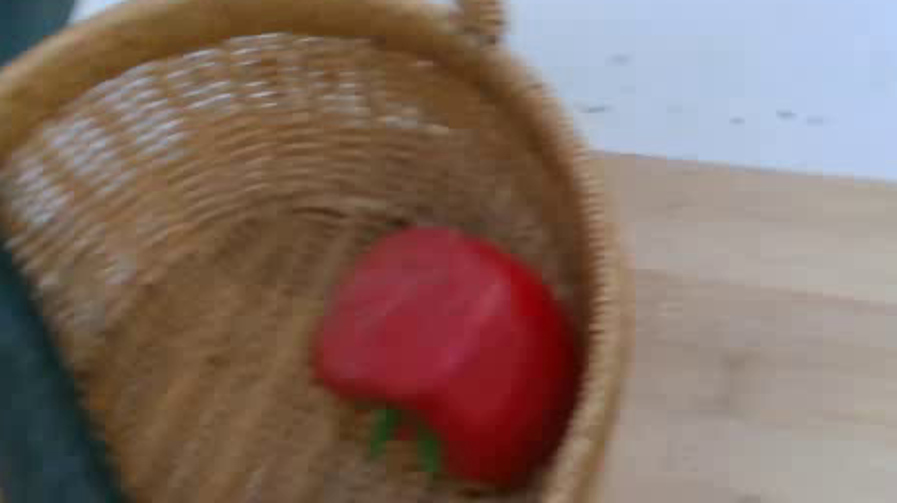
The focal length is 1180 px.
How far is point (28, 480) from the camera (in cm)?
35.2
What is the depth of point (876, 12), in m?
0.422
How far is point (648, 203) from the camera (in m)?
0.412
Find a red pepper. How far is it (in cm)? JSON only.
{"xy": [443, 351], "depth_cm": 32.8}
